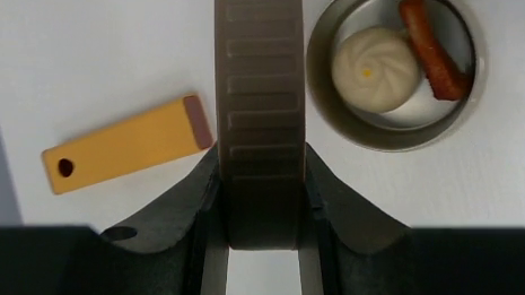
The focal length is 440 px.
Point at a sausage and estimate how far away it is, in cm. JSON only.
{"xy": [432, 48], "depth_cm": 27.4}
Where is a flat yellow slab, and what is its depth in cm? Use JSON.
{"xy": [124, 149], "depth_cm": 41.4}
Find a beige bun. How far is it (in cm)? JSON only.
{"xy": [376, 68], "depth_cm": 28.6}
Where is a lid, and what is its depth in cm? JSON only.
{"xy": [260, 25], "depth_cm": 10.4}
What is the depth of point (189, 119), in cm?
38.2
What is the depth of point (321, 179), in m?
0.11
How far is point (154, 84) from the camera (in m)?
0.42
